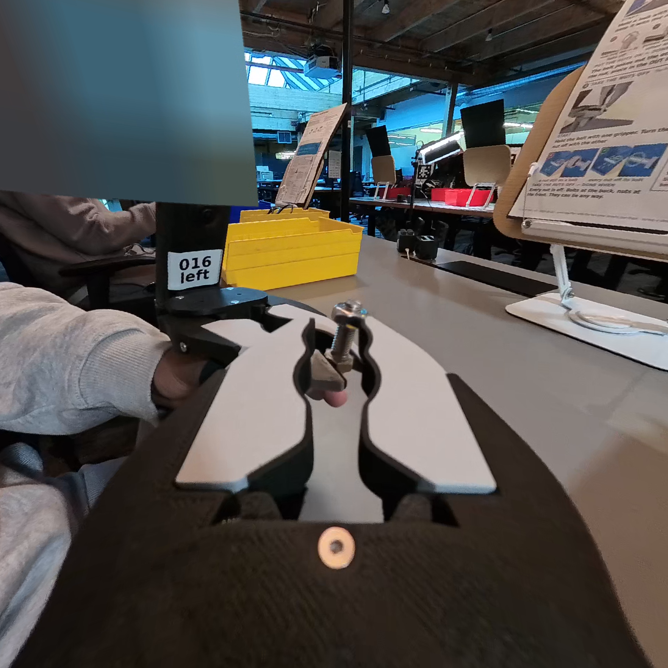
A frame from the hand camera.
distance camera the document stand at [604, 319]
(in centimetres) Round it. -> 44 cm
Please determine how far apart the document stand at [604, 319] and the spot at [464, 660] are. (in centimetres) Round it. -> 56 cm
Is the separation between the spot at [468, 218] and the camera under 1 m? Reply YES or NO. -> NO
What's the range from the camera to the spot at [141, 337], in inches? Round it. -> 10 in
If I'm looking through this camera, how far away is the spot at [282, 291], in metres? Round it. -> 0.60 m
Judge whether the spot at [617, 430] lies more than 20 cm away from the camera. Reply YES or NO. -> YES
